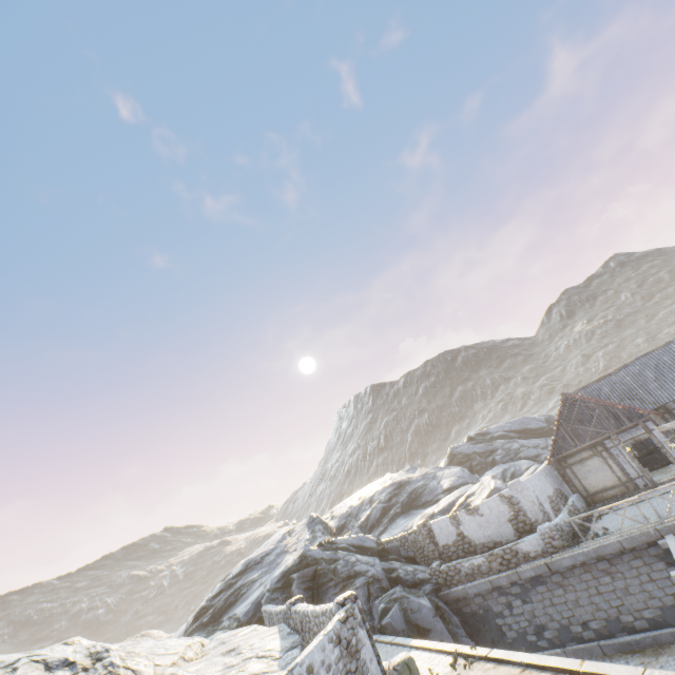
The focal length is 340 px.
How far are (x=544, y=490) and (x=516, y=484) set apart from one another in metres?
2.53

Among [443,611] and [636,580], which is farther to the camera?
[443,611]

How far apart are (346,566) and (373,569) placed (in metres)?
1.52

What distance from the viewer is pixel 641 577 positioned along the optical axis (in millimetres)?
13336

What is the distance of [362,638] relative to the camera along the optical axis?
971 centimetres

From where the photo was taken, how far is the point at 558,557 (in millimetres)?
15031

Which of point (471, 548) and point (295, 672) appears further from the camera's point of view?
point (471, 548)

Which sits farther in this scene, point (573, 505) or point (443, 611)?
point (573, 505)

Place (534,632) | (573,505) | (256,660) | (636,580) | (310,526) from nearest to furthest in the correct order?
(256,660)
(636,580)
(534,632)
(573,505)
(310,526)

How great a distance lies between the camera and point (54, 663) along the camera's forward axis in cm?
1184

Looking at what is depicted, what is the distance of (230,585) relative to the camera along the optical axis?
2533 cm

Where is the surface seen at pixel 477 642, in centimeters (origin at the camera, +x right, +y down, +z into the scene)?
(670, 1464, 1619)

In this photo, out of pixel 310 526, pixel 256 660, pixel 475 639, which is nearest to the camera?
pixel 256 660

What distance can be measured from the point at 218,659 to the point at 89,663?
4.67m

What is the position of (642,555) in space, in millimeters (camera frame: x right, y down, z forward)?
(12192, 8697, 13477)

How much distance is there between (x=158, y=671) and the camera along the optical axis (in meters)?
12.5

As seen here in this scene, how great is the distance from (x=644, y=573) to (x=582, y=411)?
844 centimetres

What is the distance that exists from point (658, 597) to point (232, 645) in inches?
688

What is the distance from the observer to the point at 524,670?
8992mm

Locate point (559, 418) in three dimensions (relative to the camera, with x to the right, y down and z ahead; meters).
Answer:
(13.35, 4.85, 20.30)

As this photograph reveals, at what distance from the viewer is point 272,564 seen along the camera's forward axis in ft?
79.8

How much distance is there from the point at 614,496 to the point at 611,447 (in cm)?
257

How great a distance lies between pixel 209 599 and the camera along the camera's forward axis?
25203 mm
